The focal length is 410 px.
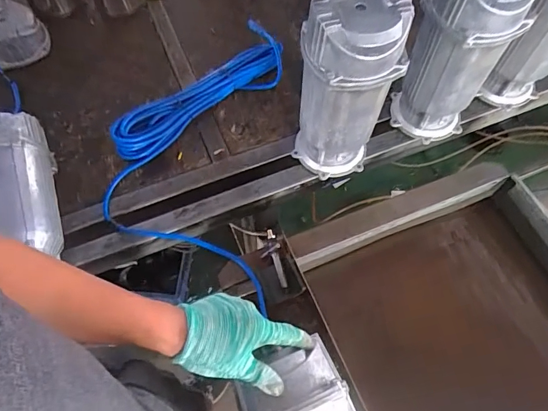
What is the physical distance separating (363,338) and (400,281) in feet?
0.420

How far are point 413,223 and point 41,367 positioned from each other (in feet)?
2.170

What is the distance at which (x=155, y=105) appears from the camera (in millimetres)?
734

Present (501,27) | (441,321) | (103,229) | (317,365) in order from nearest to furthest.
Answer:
(317,365), (501,27), (103,229), (441,321)

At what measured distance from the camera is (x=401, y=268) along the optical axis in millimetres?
783

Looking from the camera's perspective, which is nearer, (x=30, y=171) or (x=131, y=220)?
(x=30, y=171)

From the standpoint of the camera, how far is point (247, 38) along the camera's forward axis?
0.880m

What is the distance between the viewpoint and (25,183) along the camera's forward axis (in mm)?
590

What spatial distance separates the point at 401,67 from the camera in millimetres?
536

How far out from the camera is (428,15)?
61.8 centimetres

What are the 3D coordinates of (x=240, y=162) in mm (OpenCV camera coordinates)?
(-64, -79, 755)

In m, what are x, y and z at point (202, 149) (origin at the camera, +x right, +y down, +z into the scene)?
(-0.134, -0.104, 0.758)

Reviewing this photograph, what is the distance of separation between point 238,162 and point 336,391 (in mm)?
427

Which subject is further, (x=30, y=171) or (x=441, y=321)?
(x=441, y=321)

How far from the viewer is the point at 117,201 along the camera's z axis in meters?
0.708

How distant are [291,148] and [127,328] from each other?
451mm

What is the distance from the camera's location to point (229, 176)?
0.741 metres

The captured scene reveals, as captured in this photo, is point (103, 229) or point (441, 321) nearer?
point (103, 229)

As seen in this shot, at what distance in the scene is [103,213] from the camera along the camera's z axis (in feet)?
2.306

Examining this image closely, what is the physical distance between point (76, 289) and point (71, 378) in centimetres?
15.1

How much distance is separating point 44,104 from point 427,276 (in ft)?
2.625

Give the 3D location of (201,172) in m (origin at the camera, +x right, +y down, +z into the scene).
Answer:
(-0.133, -0.060, 0.740)

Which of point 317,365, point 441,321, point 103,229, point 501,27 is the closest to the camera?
point 317,365
